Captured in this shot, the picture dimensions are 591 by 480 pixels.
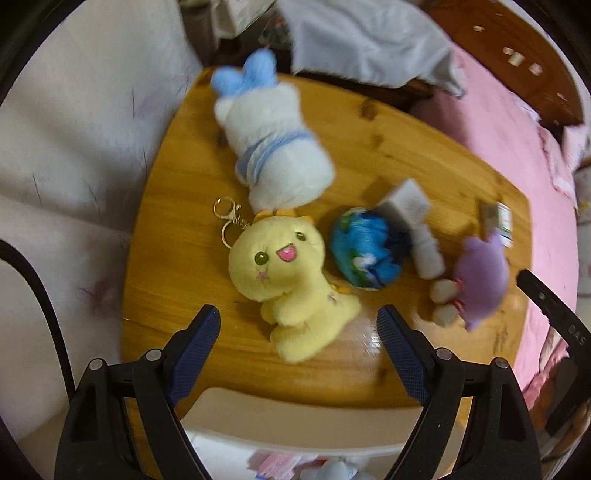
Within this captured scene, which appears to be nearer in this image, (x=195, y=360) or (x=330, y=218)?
(x=195, y=360)

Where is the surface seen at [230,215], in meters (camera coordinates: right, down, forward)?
(-0.057, -0.034, 0.201)

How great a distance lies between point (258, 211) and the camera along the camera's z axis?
7.46 inches

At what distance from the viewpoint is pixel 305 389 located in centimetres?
20.3

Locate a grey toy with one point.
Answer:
[332, 471]

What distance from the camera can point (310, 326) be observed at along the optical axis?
0.546 ft

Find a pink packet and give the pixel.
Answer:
[277, 462]

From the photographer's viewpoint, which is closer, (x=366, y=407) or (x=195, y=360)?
(x=195, y=360)

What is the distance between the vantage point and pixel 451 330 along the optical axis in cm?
24.7

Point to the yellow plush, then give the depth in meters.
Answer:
[288, 281], 0.163 meters

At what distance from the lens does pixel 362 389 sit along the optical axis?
213 millimetres

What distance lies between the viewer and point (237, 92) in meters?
0.17

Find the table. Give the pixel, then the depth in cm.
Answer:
(177, 229), 18.7 cm

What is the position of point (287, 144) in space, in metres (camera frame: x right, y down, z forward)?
(-0.003, -0.082, 0.159)

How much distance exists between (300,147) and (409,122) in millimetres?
201

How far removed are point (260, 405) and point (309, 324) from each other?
3.85 inches

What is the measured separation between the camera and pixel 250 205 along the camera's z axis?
0.21 metres

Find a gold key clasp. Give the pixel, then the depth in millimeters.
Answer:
[229,222], 200 millimeters

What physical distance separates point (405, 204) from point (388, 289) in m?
0.09

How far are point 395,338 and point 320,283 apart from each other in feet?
0.28

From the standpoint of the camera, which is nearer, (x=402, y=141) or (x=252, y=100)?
(x=252, y=100)

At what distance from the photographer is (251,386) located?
7.67 inches
